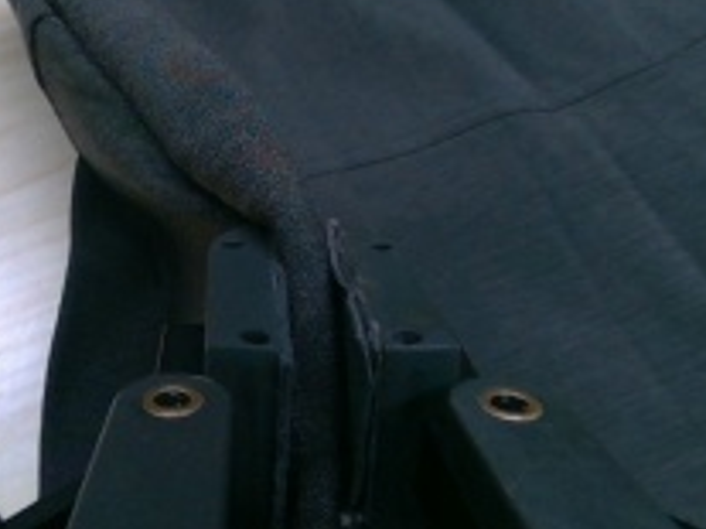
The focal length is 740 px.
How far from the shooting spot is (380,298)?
0.09 meters

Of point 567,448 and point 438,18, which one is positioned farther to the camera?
point 438,18

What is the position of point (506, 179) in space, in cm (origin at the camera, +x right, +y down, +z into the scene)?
(4.3, -2.5, 22.4)

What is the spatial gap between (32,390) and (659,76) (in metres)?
0.22

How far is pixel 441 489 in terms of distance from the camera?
0.255 feet

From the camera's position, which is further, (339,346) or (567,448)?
(339,346)

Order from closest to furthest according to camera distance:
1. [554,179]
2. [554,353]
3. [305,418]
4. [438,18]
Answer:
[305,418], [554,353], [554,179], [438,18]

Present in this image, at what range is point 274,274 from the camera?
94 millimetres

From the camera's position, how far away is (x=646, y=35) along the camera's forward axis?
0.876 ft

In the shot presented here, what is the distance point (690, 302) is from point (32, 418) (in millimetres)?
175

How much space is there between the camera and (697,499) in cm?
18.8

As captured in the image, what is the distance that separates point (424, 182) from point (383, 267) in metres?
0.13

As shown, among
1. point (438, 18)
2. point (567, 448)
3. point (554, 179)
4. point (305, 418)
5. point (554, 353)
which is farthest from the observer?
point (438, 18)

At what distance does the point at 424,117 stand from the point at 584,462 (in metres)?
0.17

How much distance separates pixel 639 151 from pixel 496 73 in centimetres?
4.9

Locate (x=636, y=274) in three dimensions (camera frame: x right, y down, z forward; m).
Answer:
(0.076, 0.003, 0.216)

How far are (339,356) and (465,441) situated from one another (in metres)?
0.03

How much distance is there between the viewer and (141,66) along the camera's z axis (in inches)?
5.16

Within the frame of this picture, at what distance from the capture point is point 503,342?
20.1 cm

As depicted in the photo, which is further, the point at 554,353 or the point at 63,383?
the point at 554,353

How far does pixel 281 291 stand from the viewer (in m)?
0.09

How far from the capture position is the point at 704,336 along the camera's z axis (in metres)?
0.21

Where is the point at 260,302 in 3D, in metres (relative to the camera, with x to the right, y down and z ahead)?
(-0.011, 0.004, 0.088)
